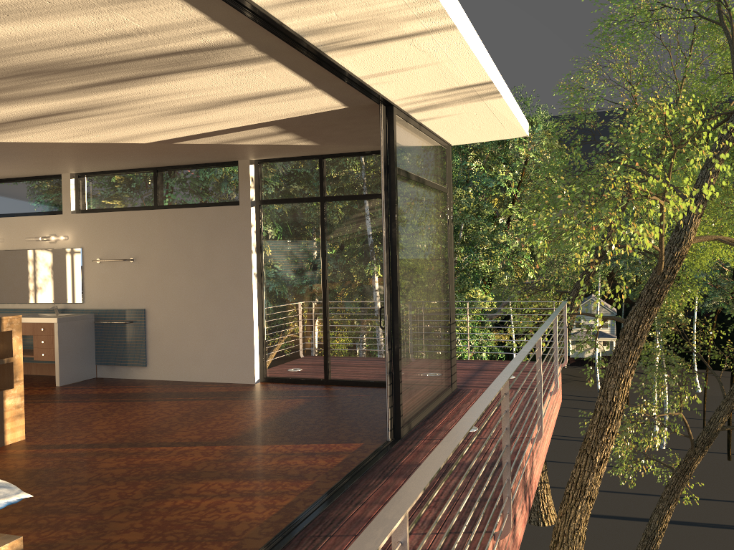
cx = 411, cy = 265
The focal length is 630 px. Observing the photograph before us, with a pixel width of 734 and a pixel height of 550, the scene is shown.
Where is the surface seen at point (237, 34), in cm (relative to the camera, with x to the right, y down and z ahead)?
(-85, -113, 311)

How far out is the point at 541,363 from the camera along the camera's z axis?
183 inches

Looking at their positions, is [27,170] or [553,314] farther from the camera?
[27,170]

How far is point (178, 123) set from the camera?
4308 millimetres

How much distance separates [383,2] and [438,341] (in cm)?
341

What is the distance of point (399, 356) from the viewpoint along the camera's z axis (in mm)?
4692

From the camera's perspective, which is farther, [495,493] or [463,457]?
[463,457]

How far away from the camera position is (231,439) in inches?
190

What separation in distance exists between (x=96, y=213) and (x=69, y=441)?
3.54m

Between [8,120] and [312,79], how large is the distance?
1.79 meters

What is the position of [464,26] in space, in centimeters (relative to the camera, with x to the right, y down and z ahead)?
(32, -142, 375)

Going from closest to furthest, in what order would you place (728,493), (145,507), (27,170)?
(145,507), (27,170), (728,493)

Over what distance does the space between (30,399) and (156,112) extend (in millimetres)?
4015

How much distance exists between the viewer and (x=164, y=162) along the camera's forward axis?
6.79 meters

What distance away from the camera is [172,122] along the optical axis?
426 centimetres

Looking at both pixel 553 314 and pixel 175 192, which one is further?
pixel 175 192

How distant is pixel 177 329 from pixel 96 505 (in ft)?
12.7

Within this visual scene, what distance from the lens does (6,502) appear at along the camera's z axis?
8.10ft

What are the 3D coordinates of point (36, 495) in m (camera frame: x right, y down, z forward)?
(-2.20, 1.35, 3.72)

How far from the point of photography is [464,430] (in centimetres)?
211

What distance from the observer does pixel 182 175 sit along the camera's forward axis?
731 centimetres

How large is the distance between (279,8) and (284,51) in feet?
1.67

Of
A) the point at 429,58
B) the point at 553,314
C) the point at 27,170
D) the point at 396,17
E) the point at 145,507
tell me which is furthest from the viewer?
the point at 27,170
